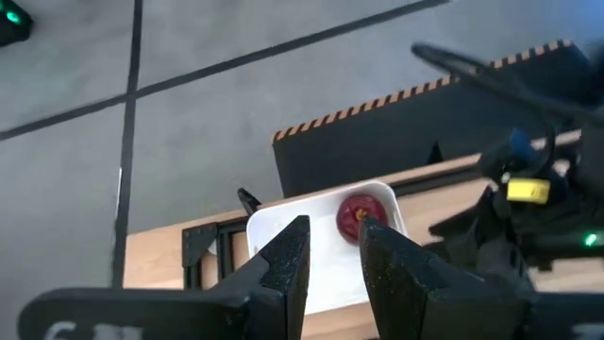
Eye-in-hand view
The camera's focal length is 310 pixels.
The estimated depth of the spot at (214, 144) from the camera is 1.528 metres.
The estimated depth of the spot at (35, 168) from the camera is 1.719 metres.
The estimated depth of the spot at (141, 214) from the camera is 1.440 metres.
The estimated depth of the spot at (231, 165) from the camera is 1.456 metres.
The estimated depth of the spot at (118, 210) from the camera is 1.482 metres.
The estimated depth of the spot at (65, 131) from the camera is 1.792 metres.
